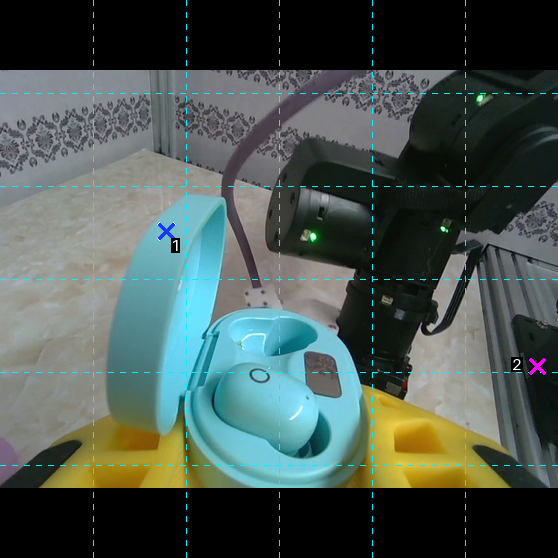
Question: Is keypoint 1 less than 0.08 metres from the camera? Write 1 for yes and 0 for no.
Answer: 1

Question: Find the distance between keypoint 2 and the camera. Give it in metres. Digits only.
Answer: 0.407

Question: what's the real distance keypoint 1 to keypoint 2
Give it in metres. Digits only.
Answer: 0.494

